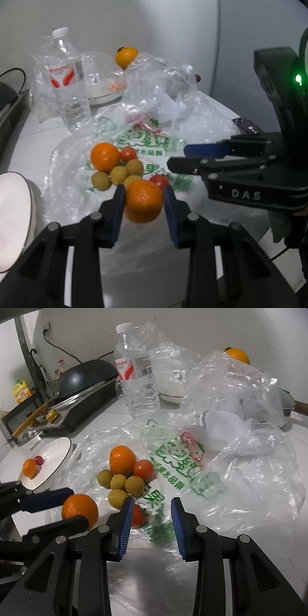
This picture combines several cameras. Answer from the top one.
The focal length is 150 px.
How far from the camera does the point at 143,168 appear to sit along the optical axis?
20.3cm

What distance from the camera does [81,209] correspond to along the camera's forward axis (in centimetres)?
15.8

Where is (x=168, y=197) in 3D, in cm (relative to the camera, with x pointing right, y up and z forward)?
(1.1, -3.2, 10.3)

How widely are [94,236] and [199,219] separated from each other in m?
0.058

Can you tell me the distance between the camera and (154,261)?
4.92 inches

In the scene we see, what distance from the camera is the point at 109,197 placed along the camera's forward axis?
182 mm

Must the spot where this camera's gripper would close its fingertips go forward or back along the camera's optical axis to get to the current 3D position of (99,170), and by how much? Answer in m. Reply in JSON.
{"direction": "forward", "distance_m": 0.063}

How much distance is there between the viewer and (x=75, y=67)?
0.645 feet

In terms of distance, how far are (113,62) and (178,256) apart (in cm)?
44.0

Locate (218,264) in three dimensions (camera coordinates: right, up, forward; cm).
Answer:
(7.6, -12.3, 11.6)

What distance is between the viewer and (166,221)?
0.527ft

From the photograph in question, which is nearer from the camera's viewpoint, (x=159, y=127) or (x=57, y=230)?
(x=57, y=230)

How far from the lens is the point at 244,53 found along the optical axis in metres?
0.357

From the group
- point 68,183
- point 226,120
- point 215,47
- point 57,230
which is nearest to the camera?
point 57,230

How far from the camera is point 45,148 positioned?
9.65 inches

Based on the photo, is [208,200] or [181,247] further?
[208,200]

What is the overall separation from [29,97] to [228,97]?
708mm

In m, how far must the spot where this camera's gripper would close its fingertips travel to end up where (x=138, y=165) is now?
0.072

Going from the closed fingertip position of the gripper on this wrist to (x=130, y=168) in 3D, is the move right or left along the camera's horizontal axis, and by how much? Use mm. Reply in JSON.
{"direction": "left", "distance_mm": 21}

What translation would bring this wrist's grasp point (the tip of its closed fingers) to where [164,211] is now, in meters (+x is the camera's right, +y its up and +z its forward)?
(0.023, -0.038, 0.039)

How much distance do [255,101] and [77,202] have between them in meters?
0.607

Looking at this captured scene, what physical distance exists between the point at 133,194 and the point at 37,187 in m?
0.190

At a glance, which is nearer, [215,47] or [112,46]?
[112,46]

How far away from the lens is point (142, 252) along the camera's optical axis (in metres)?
0.132

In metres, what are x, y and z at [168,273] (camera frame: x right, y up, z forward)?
(0.018, -0.126, 0.115)

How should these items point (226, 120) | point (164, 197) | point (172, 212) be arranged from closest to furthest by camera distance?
point (172, 212) < point (164, 197) < point (226, 120)

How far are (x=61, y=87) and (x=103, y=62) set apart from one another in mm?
171
